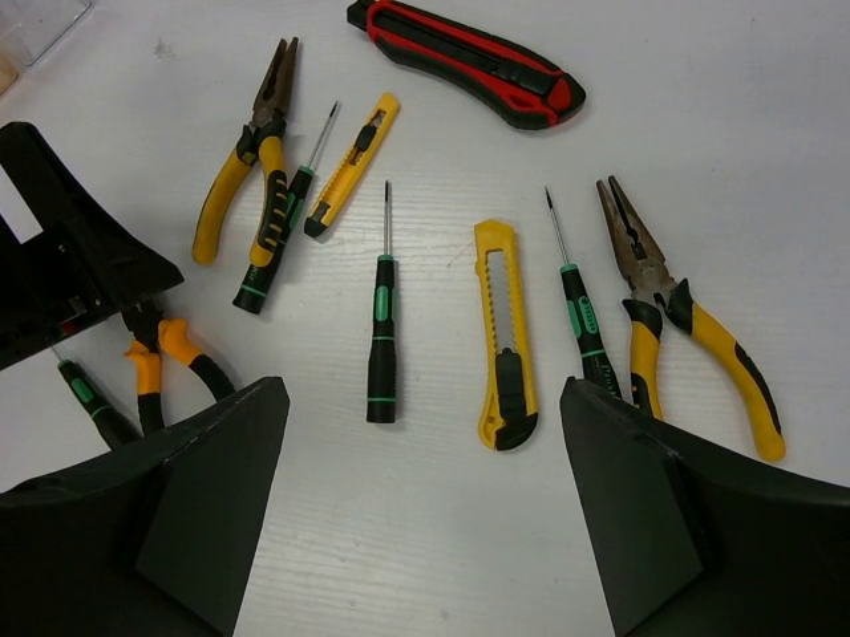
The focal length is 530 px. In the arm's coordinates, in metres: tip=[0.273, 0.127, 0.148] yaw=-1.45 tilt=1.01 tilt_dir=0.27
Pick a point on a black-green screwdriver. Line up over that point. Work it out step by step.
Black-green screwdriver: at (381, 357)
Going straight down, the gripper lands at: (484, 389)
Offset right in the image ~ -0.056 m
Offset up in the image ~ 0.019 m
Image right, in the arm's axes = (cos(yaw), sin(yaw)) = (cos(-1.45), sin(-1.45)) = (0.121, -0.993)
Image up, in the arm's axes = (-sin(yaw), cos(yaw)) = (0.993, 0.121)
Move = offset right * image right + offset up * image up = -0.056 * (0.121, -0.993) + 0.019 * (0.993, 0.121) = (0.012, 0.058) m
New position = tip + move = (0.273, 0.127) + (0.012, 0.058) = (0.285, 0.185) m
Distance to move = sqrt(0.012**2 + 0.058**2) = 0.059 m
Lined up to begin with (within 0.02 m)? 0.059 >= 0.02, so no
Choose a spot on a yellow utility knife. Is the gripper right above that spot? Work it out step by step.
Yellow utility knife: at (509, 417)
Going straight down, the gripper lands at: (484, 389)
Offset right in the image ~ 0.014 m
Offset up in the image ~ -0.014 m
Image right, in the arm's axes = (cos(yaw), sin(yaw)) = (cos(-1.45), sin(-1.45)) = (0.121, -0.993)
Image up, in the arm's axes = (-sin(yaw), cos(yaw)) = (0.993, 0.121)
Move = offset right * image right + offset up * image up = 0.014 * (0.121, -0.993) + (-0.014) * (0.993, 0.121) = (-0.012, -0.016) m
New position = tip + move = (0.273, 0.127) + (-0.012, -0.016) = (0.261, 0.111) m
Distance to move = sqrt((-0.012)**2 + (-0.016)**2) = 0.02000 m
Lined up (within 0.02 m)? 0.02000 >= 0.02, so no
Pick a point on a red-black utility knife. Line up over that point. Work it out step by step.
Red-black utility knife: at (518, 82)
Going straight down, the gripper lands at: (484, 389)
Offset right in the image ~ 0.025 m
Offset up in the image ~ 0.170 m
Image right, in the arm's axes = (cos(yaw), sin(yaw)) = (cos(-1.45), sin(-1.45)) = (0.121, -0.993)
Image up, in the arm's axes = (-sin(yaw), cos(yaw)) = (0.993, 0.121)
Move = offset right * image right + offset up * image up = 0.025 * (0.121, -0.993) + 0.170 * (0.993, 0.121) = (0.172, -0.004) m
New position = tip + move = (0.273, 0.127) + (0.172, -0.004) = (0.445, 0.123) m
Distance to move = sqrt(0.172**2 + (-0.004)**2) = 0.172 m
Lined up to begin with (within 0.02 m)? 0.172 >= 0.02, so no
